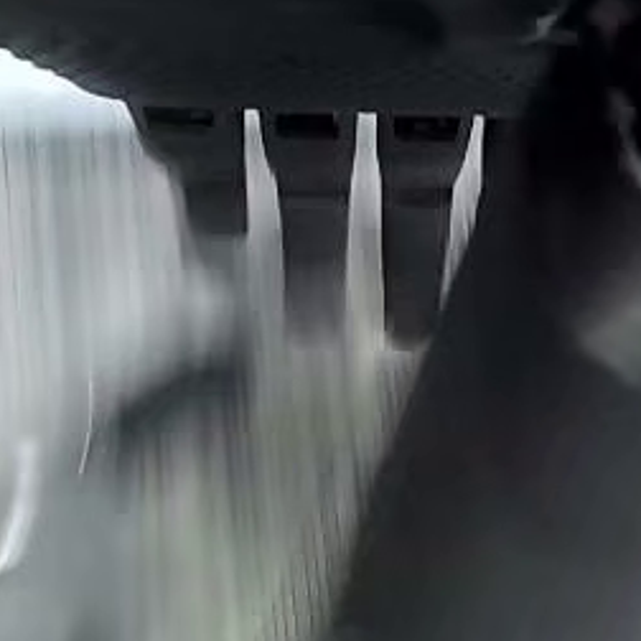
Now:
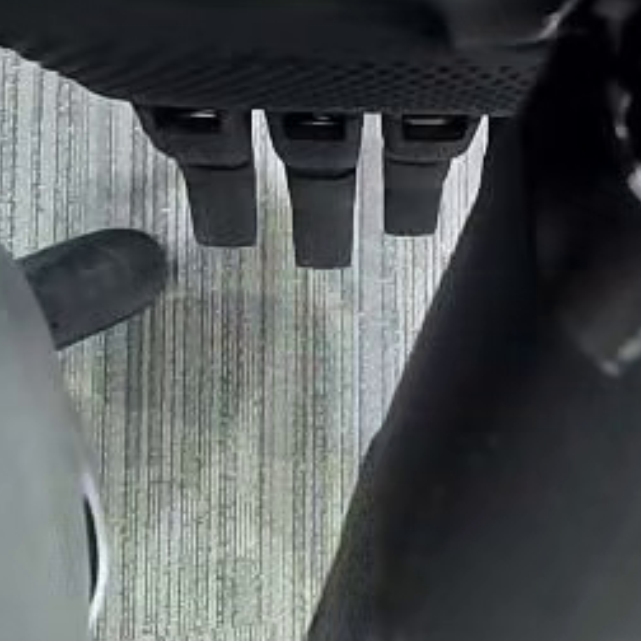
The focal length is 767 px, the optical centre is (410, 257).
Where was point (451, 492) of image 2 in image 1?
on the gripper
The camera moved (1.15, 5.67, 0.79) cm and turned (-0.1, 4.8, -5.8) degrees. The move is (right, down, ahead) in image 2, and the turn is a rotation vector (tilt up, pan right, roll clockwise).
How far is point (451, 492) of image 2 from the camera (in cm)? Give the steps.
Match in image 1: it moves with the camera, so can't triangulate
Depth by eye: about 7.2 cm
